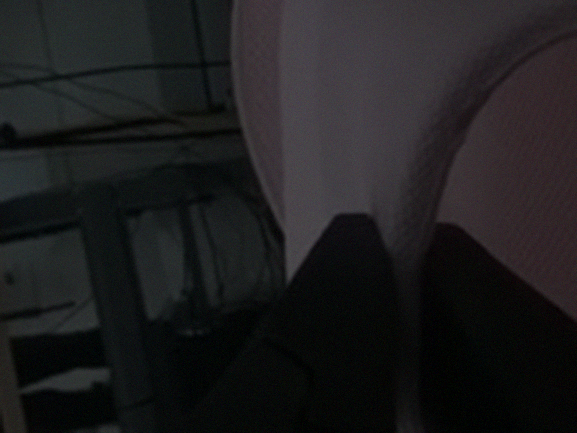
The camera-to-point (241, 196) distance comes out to 9 ft.
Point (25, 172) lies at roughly 9 ft from the camera.
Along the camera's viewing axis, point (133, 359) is 8 ft out.
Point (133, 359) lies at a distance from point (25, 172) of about 2 ft.
